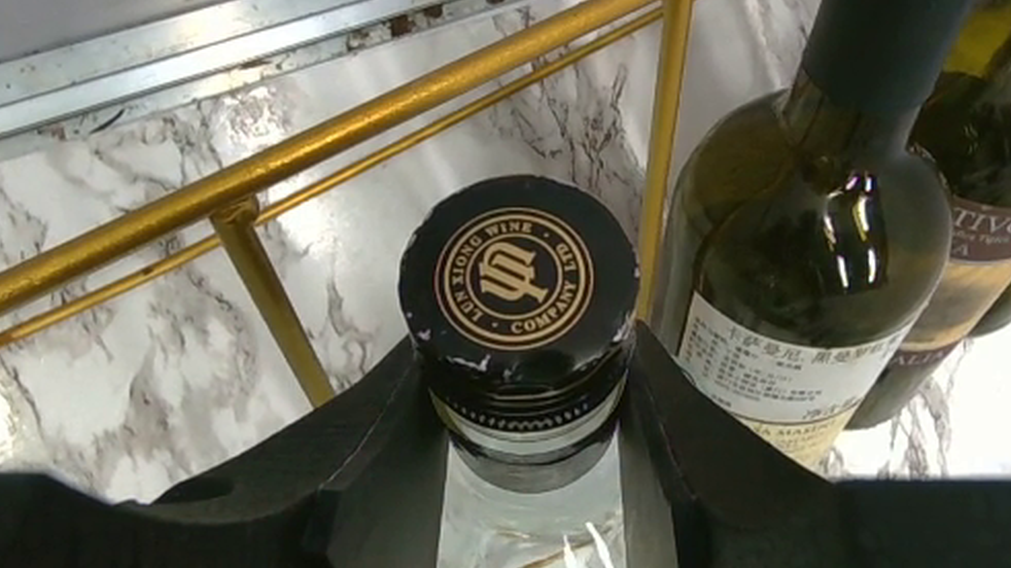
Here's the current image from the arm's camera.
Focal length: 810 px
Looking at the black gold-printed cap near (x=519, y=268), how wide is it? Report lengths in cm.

2.9 cm wide.

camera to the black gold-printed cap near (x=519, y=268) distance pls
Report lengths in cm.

The depth is 10.4 cm.

